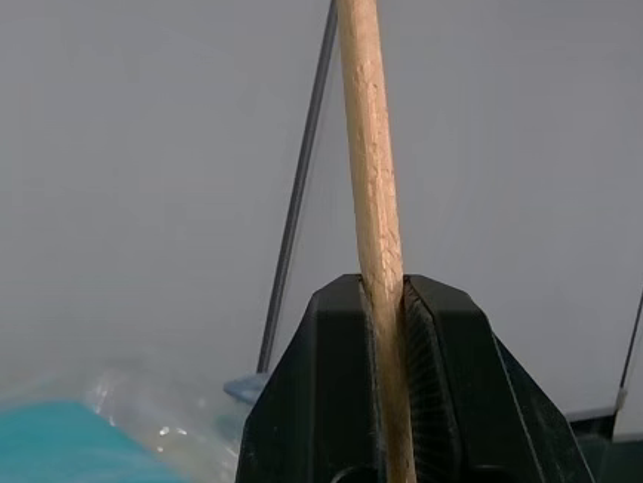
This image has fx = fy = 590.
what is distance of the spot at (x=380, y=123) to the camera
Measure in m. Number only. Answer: 0.098
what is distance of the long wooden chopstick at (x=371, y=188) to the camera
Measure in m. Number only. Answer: 0.095
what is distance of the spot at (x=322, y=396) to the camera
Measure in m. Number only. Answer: 0.063
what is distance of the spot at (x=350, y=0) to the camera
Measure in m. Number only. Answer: 0.101
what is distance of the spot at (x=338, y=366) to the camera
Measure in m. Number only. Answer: 0.067
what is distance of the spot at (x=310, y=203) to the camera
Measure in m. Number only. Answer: 0.906
